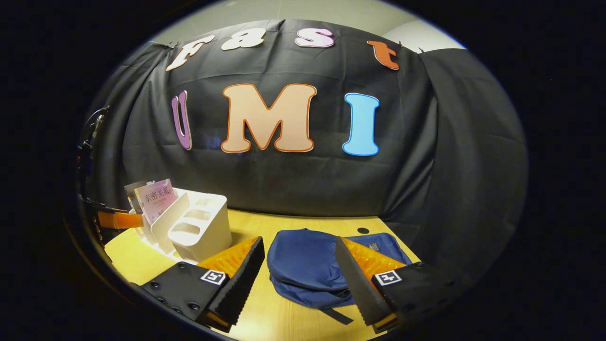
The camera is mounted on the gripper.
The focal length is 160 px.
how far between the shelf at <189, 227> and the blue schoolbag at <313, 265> 32.9 centimeters
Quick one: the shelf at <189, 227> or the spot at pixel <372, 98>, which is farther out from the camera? the spot at pixel <372, 98>
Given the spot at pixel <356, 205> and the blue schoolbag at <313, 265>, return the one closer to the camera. the blue schoolbag at <313, 265>
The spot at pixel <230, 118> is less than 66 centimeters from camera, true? yep
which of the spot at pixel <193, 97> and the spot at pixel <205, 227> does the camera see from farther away the spot at pixel <193, 97>
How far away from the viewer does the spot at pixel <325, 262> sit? 32.0 centimeters
